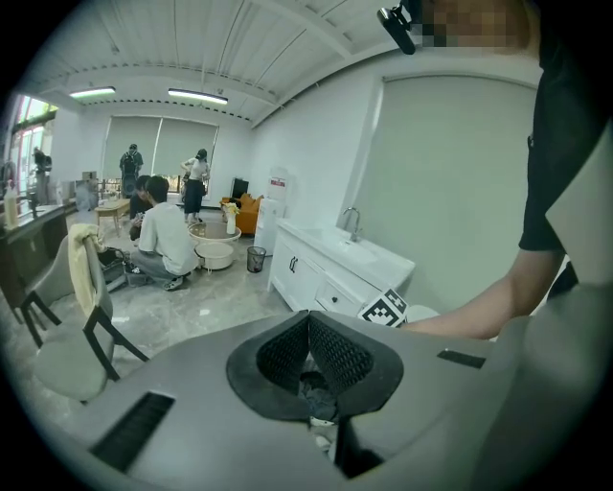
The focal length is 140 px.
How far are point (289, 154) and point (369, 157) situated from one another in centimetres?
139.9

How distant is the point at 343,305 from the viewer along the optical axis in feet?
2.507

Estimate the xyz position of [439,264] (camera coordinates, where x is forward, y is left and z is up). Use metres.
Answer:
(0.867, -0.990, -0.162)

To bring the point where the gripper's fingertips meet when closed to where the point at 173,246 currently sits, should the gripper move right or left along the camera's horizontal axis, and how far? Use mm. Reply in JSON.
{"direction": "left", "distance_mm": 1096}

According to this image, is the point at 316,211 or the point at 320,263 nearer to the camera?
the point at 320,263

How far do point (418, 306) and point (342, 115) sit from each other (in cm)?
194.5

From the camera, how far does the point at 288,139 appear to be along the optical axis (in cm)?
221.7

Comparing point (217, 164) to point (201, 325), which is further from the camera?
point (217, 164)

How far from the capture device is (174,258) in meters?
0.939

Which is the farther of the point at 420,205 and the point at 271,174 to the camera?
the point at 271,174

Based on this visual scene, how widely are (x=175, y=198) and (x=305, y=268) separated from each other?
5.084m

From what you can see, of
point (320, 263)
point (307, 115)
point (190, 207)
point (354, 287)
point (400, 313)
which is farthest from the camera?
point (190, 207)

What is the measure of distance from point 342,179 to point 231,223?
1317 millimetres

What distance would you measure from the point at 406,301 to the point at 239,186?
180.46 inches

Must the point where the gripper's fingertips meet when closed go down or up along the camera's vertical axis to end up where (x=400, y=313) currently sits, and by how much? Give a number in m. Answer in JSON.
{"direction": "down", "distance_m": 0.082}

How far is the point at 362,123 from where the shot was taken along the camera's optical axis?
3.725 ft

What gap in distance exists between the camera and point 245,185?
3.985 m

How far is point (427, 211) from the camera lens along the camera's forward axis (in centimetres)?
93.2

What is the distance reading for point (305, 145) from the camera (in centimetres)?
185.5

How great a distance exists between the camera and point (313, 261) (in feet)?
3.131

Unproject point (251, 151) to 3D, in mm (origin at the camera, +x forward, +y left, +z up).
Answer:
(3980, 1788, 2876)

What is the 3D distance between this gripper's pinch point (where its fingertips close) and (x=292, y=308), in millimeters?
1189

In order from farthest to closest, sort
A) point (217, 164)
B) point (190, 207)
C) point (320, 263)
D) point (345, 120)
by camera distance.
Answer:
point (217, 164)
point (190, 207)
point (345, 120)
point (320, 263)

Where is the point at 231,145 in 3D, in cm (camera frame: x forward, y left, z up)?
(380.2, 244.9, 312.1)

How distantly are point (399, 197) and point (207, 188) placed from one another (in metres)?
5.132

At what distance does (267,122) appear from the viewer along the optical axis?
310.1 cm

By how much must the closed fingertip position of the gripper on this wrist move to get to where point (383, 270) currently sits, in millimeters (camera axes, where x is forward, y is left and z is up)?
(623, -406, -101)
